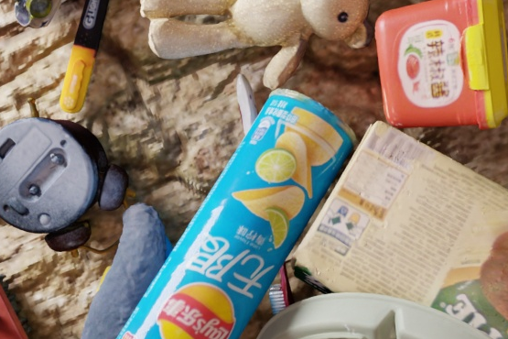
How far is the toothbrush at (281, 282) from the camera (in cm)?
61.5
